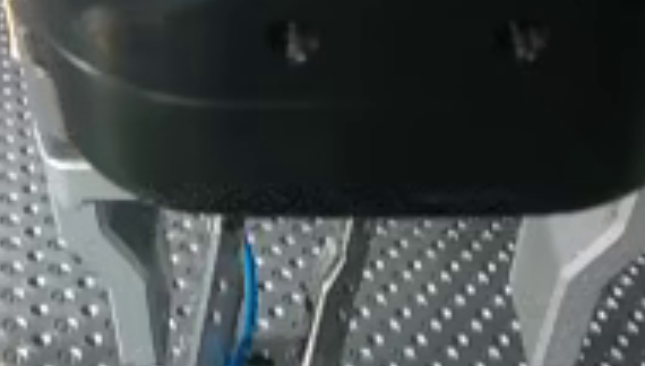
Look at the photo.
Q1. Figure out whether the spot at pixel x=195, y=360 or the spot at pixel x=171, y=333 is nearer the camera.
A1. the spot at pixel x=195, y=360

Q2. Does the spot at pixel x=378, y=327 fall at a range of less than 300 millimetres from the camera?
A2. no

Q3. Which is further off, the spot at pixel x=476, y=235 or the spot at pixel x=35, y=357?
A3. the spot at pixel x=476, y=235

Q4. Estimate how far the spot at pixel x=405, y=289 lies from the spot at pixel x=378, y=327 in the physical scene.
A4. roughly 37 millimetres

